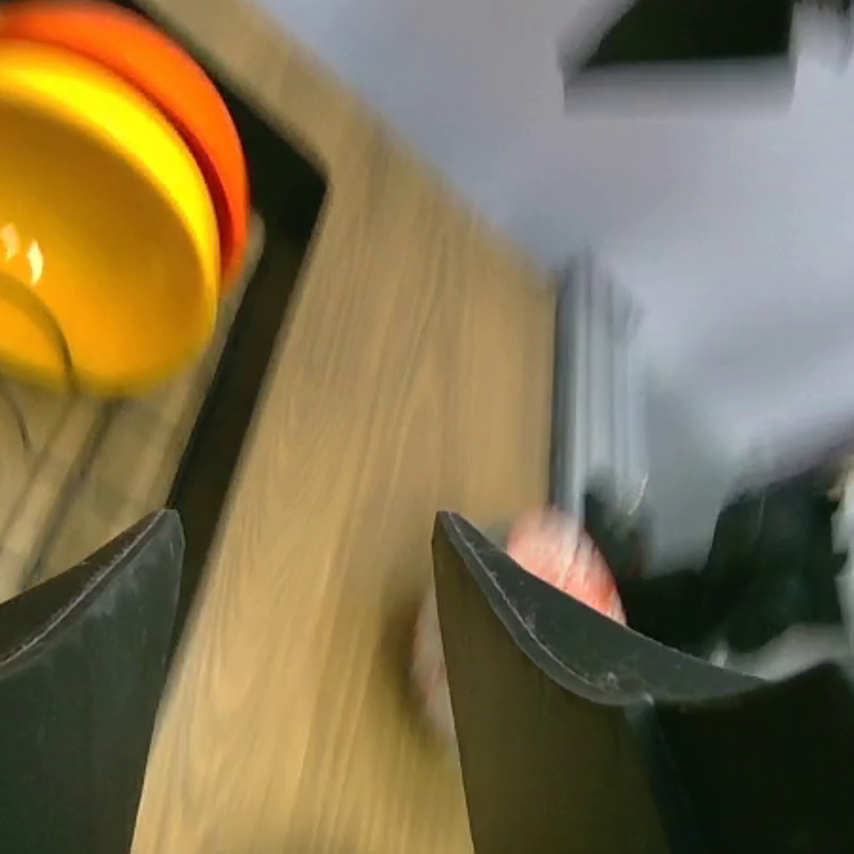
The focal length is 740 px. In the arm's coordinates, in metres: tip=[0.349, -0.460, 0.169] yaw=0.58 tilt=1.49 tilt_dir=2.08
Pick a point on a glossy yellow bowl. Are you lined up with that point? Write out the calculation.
Glossy yellow bowl: at (33, 199)
Going straight down, the gripper lands at: (25, 676)
Gap right in the picture ≈ -0.057 m
Gap up in the picture ≈ 0.113 m
Picture right, in the arm's axes = (cos(yaw), sin(yaw)) = (cos(0.58), sin(0.58)) = (0.836, 0.548)
Picture up, in the arm's axes = (-sin(yaw), cos(yaw)) = (-0.548, 0.836)
Move = gap right × picture right + gap up × picture up = -0.057 × (0.836, 0.548) + 0.113 × (-0.548, 0.836) = (-0.110, 0.063) m
New position = tip + move = (0.349, -0.460) + (-0.110, 0.063) = (0.239, -0.397) m
Length of the move = √((-0.110)² + 0.063²) = 0.127 m
Lined up (within 0.02 m)? 0.127 ≥ 0.02, so no
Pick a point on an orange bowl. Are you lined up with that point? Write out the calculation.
Orange bowl: at (103, 33)
Going straight down, the gripper lands at: (25, 676)
Gap right in the picture ≈ -0.060 m (measured parallel to the ground, though from here the point appears right of the landing spot)
Gap up in the picture ≈ 0.151 m
Picture right, in the arm's axes = (cos(yaw), sin(yaw)) = (cos(0.58), sin(0.58)) = (0.836, 0.548)
Picture up, in the arm's axes = (-sin(yaw), cos(yaw)) = (-0.548, 0.836)
Move = gap right × picture right + gap up × picture up = -0.060 × (0.836, 0.548) + 0.151 × (-0.548, 0.836) = (-0.133, 0.093) m
New position = tip + move = (0.349, -0.460) + (-0.133, 0.093) = (0.216, -0.367) m
Length of the move = √((-0.133)² + 0.093²) = 0.162 m
Lined up (within 0.02 m)? 0.162 ≥ 0.02, so no
